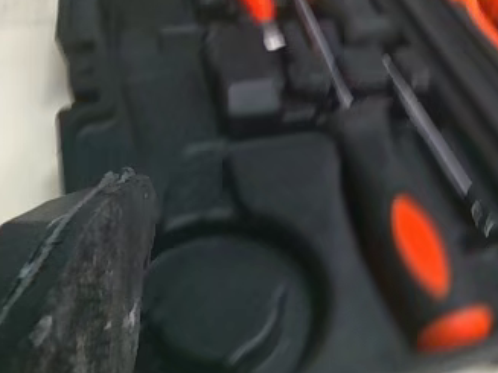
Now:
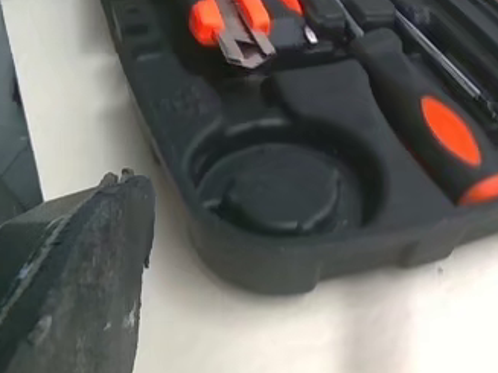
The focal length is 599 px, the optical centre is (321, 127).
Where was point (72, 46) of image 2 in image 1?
[39, 92]
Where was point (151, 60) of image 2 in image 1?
[97, 133]
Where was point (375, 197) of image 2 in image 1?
[319, 323]
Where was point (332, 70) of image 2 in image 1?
[300, 152]
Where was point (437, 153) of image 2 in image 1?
[399, 273]
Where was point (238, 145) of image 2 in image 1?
[180, 240]
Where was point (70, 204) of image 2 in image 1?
on the gripper
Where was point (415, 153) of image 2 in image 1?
[376, 266]
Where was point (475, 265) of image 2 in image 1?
out of view
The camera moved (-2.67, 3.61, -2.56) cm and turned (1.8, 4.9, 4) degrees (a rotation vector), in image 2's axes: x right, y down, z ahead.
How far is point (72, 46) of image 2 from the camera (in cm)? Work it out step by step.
Same point in image 1: (39, 92)
Lens distortion: small
Without the rotation = (39, 92) rotated by (-1.8, -4.9, -4) degrees = (-27, 132)
Shift in x = -27 - 72 = -99 px
Pixels from centre = -27 - 321 = -348 px
Depth = (focal length × move right - pixels from centre × move ahead) / shift = (599 × (-2.67) - (-348) × (-2.56)) / (-99) = (-1599.33 - 890.88) / (-99) = -2490.21 / (-99) = 25.2 cm
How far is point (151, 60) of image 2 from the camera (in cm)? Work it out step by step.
Same point in image 1: (97, 133)
Lens distortion: small
Without the rotation = (97, 133) rotated by (-1.8, -4.9, -4) degrees = (38, 170)
Shift in x = 38 - 151 = -113 px
Pixels from centre = 38 - 321 = -283 px
Depth = (focal length × move right - pixels from centre × move ahead) / shift = (599 × (-2.67) - (-283) × (-2.56)) / (-113) = (-1599.33 - 724.48) / (-113) = -2323.81 / (-113) = 20.6 cm
